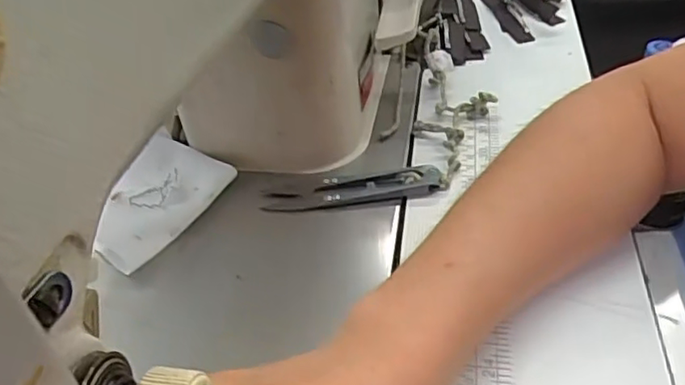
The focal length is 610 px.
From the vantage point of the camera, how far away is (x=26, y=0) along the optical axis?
2.015ft

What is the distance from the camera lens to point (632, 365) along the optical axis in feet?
0.884

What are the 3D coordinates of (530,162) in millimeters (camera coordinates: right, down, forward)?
(89, -14, 291)

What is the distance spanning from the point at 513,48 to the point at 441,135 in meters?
0.136

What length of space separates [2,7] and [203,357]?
50.3 centimetres

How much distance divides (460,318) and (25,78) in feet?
2.143

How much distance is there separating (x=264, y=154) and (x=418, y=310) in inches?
6.74

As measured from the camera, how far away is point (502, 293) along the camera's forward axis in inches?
10.05

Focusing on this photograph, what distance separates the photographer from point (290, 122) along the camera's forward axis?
0.358 m

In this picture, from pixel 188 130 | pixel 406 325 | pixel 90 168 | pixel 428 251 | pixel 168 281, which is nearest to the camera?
pixel 406 325

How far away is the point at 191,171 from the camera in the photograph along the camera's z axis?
37.1 cm

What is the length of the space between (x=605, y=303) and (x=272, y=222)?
0.588 ft

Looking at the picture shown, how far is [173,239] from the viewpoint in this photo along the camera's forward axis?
340 mm

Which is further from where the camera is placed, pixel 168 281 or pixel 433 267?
pixel 168 281

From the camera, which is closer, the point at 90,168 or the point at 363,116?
the point at 363,116

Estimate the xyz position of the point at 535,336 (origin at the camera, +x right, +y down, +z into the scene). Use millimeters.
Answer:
(89, 66, 282)

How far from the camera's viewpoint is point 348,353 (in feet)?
0.762

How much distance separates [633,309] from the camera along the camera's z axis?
288 mm

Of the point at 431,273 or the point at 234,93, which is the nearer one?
the point at 431,273

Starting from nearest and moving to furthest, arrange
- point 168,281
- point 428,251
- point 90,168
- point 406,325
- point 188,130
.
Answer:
1. point 406,325
2. point 428,251
3. point 168,281
4. point 188,130
5. point 90,168

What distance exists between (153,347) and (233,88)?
0.147 metres

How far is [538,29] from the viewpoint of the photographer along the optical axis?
48.9 centimetres

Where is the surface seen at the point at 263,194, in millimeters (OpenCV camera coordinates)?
(-47, 1, 363)
